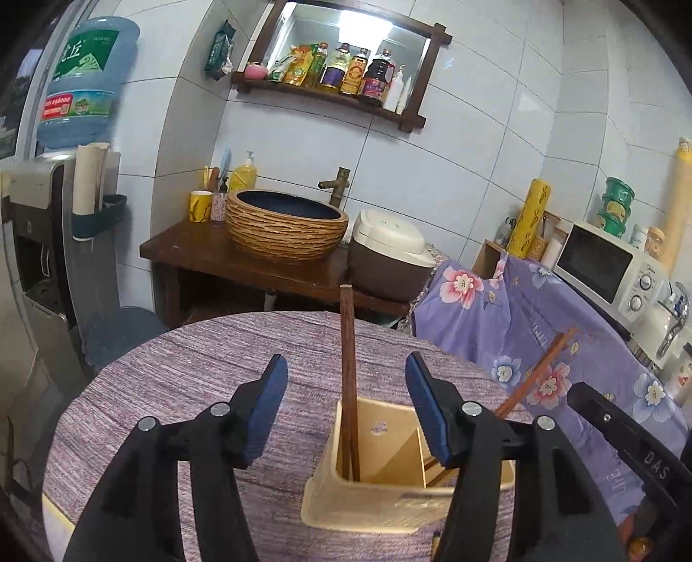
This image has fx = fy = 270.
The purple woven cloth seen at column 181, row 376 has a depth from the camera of thirty centimetres.
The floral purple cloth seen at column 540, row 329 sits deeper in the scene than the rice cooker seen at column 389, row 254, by ten centimetres.
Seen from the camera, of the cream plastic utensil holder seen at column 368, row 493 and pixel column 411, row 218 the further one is pixel column 411, row 218.
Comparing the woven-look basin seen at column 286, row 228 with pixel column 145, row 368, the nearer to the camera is pixel column 145, row 368.
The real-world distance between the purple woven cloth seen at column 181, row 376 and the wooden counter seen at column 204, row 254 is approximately forty-three centimetres.
